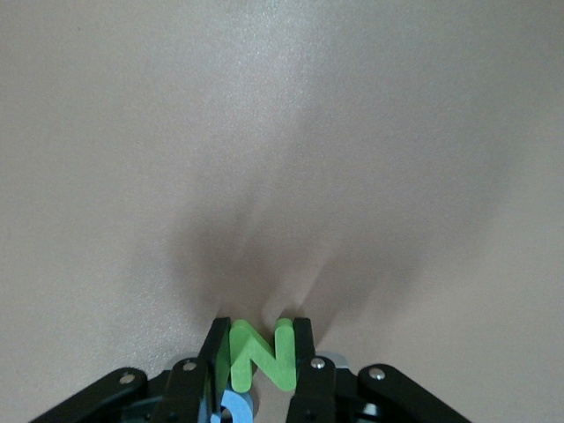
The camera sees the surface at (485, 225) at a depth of 0.155m.
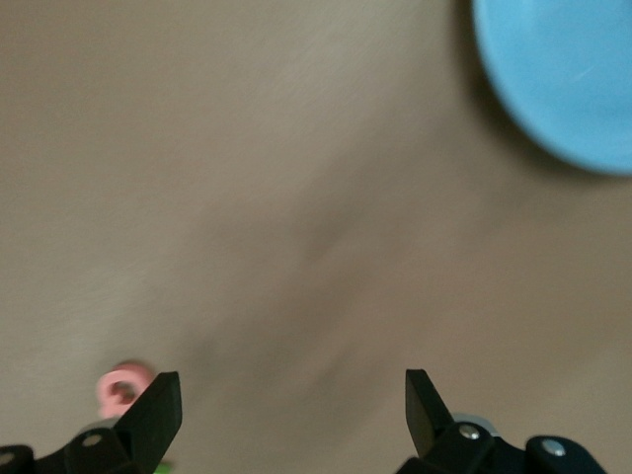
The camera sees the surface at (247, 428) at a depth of 0.262m.
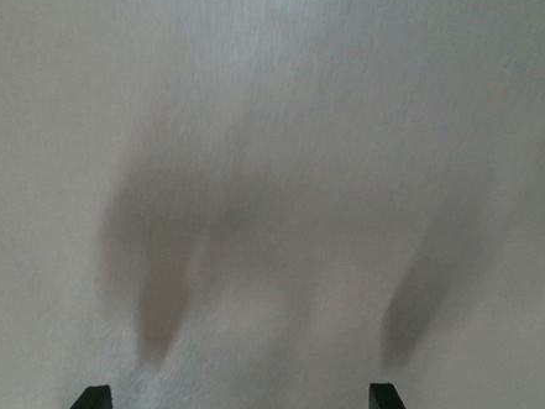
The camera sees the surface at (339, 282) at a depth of 0.163m.
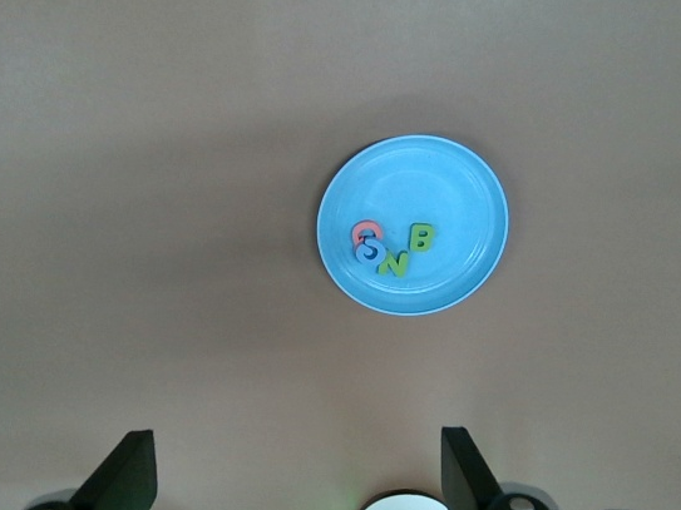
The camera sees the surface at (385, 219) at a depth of 0.524m.
